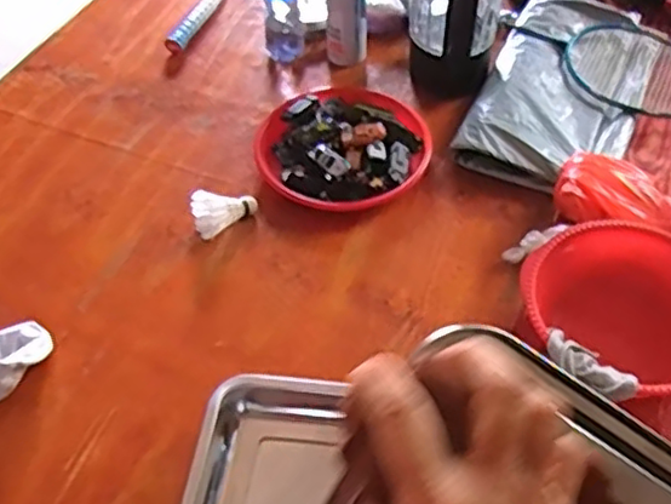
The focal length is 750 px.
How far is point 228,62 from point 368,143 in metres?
0.344

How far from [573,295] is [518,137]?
28.5cm

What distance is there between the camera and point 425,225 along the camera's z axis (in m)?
1.024

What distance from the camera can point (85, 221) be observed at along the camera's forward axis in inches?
41.63

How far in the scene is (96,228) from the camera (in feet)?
3.456

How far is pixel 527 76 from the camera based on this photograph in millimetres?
1172

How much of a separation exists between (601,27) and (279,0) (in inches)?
21.27

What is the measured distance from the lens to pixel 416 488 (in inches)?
10.85

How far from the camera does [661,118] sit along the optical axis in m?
1.150

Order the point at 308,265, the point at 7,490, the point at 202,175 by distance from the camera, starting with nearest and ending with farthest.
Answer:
the point at 7,490 → the point at 308,265 → the point at 202,175

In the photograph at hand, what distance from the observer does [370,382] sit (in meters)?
0.299

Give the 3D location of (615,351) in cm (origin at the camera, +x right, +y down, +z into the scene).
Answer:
(31.9, 11.4, 84.3)

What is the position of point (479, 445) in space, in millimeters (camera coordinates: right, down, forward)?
(55, 74, 285)

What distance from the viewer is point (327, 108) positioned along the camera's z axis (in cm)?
115.1

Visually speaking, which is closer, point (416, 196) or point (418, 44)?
point (416, 196)

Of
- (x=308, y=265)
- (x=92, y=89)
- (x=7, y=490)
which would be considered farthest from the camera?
(x=92, y=89)

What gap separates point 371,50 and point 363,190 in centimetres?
36.3

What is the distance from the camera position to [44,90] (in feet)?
4.092

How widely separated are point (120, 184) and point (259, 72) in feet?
1.068

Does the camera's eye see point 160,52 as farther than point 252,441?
Yes

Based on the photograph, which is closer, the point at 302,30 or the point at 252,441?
the point at 252,441

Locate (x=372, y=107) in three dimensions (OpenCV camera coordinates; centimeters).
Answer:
(5.7, -21.9, 114.2)

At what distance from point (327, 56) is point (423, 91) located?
185mm
